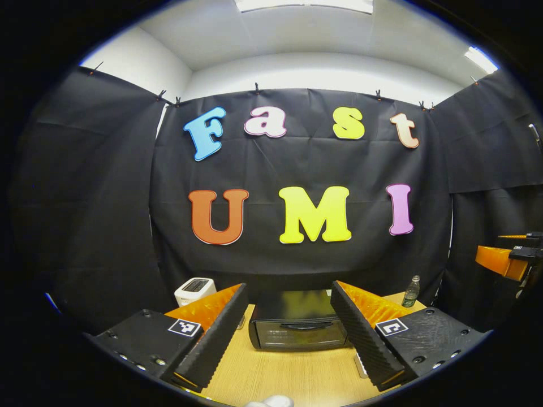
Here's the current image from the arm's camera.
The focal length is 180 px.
Question: Which one is closer to the lens, point column 259, row 343 or point column 212, row 109, in this image?
[1] point column 259, row 343
[2] point column 212, row 109
Answer: 1

Question: Which one is closer to the lens, point column 419, row 127 or the shut black box-shaped electric oven at pixel column 297, row 327, in this image?
[1] point column 419, row 127
[2] the shut black box-shaped electric oven at pixel column 297, row 327
Answer: 2

Question: How far apart are point column 259, row 343 and point column 316, row 181 in real space, point to point?
[1] 1255 millimetres
[2] 292 millimetres
[3] 772 millimetres
[4] 475 millimetres
Answer: 3

Question: Distance of point column 268, row 282 from the lens?
[1] 752 millimetres
[2] 1524 millimetres
[3] 371 millimetres
Answer: 1

Question: More than 500 millimetres between the camera and point column 316, row 181?
[1] Yes
[2] No
Answer: 1

Question: What is the true 3D distance from point column 151, row 216 to the shut black box-shaped electric oven at pixel column 297, row 327?
[1] 897 millimetres
[2] 1292 millimetres
[3] 2681 millimetres
[4] 1861 millimetres
Answer: 1

Question: Distance of point column 341, row 239 relative to point column 268, row 282?
[1] 408 millimetres
[2] 191 millimetres
[3] 89 millimetres
[4] 42 millimetres
Answer: 1

Question: Point column 341, row 239 is how far from the camera?
[1] 232 millimetres
[2] 424 millimetres
[3] 774 millimetres
Answer: 3

